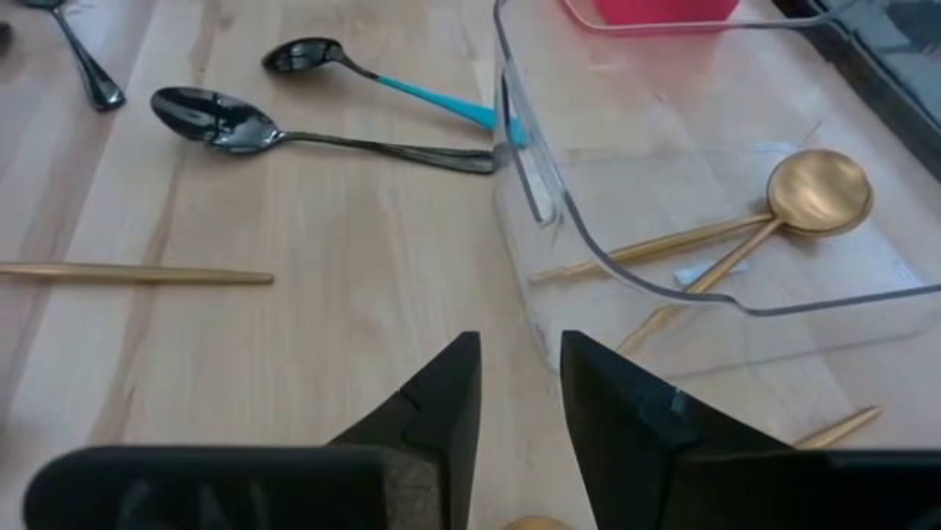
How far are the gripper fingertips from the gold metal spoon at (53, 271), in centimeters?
24.6 centimeters
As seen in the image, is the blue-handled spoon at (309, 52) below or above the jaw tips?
Above
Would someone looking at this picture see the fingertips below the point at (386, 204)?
Yes
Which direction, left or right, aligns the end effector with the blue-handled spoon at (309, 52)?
Left
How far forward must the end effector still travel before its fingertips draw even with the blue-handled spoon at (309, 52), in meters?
0.255 meters
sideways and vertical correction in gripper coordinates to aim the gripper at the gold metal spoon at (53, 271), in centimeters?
Left by 21.5 centimeters and down by 2.7 centimeters
